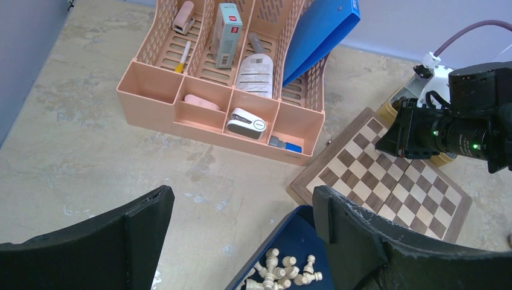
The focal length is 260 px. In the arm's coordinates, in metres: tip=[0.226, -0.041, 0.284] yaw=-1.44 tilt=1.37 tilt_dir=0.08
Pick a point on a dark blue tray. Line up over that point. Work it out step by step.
Dark blue tray: at (292, 238)
Spot straight below the gripper: (207, 257)
Offset right in the picture ≈ 0.133 m
Offset up in the picture ≈ 0.033 m
Picture right, in the arm's axes = (cos(yaw), sin(yaw)) = (cos(-1.44), sin(-1.44)) = (0.130, -0.991)
Picture up, in the arm's axes = (-sin(yaw), cos(yaw)) = (0.991, 0.130)
Move = offset right × picture right + offset up × picture up = 0.133 × (0.130, -0.991) + 0.033 × (0.991, 0.130) = (0.050, -0.128) m
New position = tip + move = (0.226, -0.041) + (0.050, -0.128) = (0.276, -0.169) m
Distance to move = √(0.050² + (-0.128)²) = 0.137 m
Lined up before the move (within 0.02 m)? 0.137 ≥ 0.02, so no
